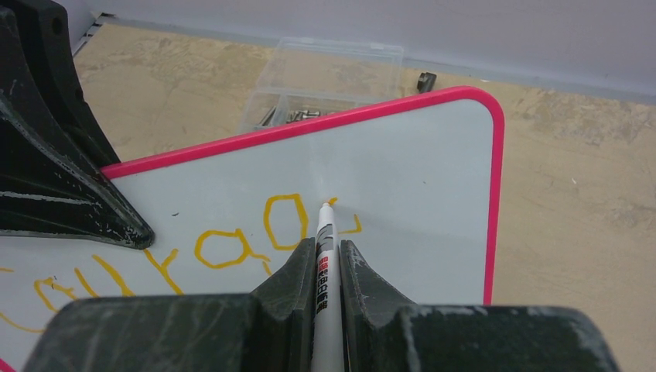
Query: What distance separates point (541, 154) from the camera?
Result: It's roughly 431 millimetres from the lens.
Query: the depth at point (287, 165)?
Result: It's roughly 182 millimetres from the lens.
Query: Which of these is closer to the viewer: point (199, 102) or point (370, 199)?
Result: Closer: point (370, 199)
Query: What's the distance between point (541, 154) and point (287, 165)?
Result: Around 386 millimetres.
Query: If I drew a straight line from point (199, 102) to point (512, 153), how long would it be?
Result: Roughly 460 millimetres in a straight line.
Query: the camera and point (512, 153) more than 190 millimetres apart? Answer yes or no.
Result: Yes.
